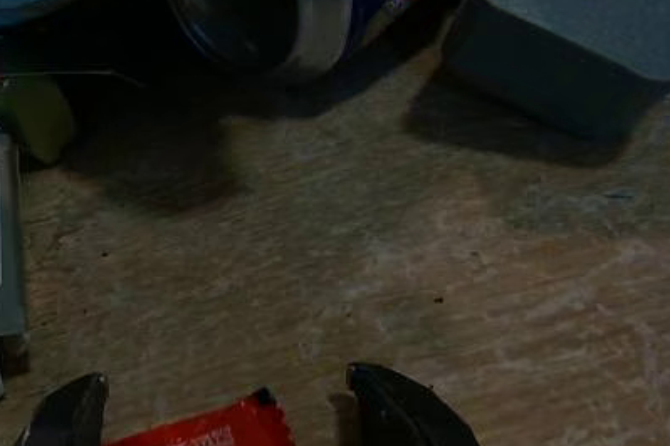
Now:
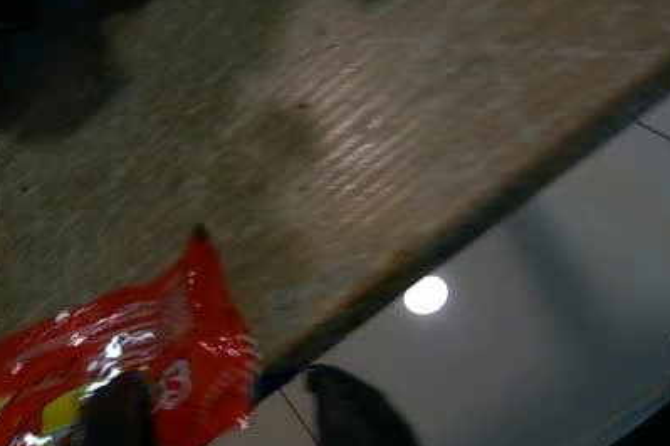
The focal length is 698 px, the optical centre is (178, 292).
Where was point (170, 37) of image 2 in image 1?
[301, 168]
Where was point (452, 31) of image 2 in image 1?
[597, 290]
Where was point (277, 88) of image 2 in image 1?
[412, 270]
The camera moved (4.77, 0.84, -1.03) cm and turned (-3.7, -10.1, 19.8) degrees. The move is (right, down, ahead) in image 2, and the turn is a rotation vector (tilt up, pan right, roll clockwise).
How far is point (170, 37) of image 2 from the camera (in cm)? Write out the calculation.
Match in image 1: (301, 168)
Lens distortion: small
With the camera's turn undone = (301, 168) rotated by (3.7, 10.1, -19.8) degrees = (372, 57)
Shift in x = 372 - 170 = 202 px
Pixels from centre = 372 - 178 = 194 px
Depth = (focal length * move right - pixels from centre * move ahead) / shift = (698 * 4.77 - 194 * (-1.03)) / 202 = (3329.46 - (-199.82)) / 202 = 3529.28 / 202 = 17.5 cm
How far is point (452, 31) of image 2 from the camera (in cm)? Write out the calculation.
Match in image 1: (597, 290)
Lens distortion: small
With the camera's turn undone = (597, 290) rotated by (3.7, 10.1, -19.8) degrees = (750, 57)
Shift in x = 750 - 452 = 298 px
Pixels from centre = 750 - 178 = 572 px
Depth = (focal length * move right - pixels from centre * move ahead) / shift = (698 * 4.77 - 572 * (-1.03)) / 298 = (3329.46 - (-589.16)) / 298 = 3918.62 / 298 = 13.1 cm
